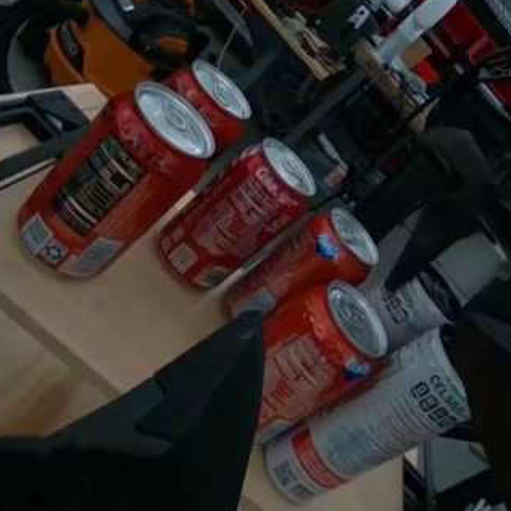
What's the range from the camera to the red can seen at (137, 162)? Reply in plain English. The range from the camera to the red can seen at (137, 162) is 27.6 centimetres.
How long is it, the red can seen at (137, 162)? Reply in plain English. Based on the photo, the length of the red can seen at (137, 162) is estimated at 12.6 centimetres.
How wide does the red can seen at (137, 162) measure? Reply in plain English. The real width of the red can seen at (137, 162) is roughly 5.9 centimetres.
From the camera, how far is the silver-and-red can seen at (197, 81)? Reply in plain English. The photo places the silver-and-red can seen at (197, 81) at a depth of 35.8 centimetres.
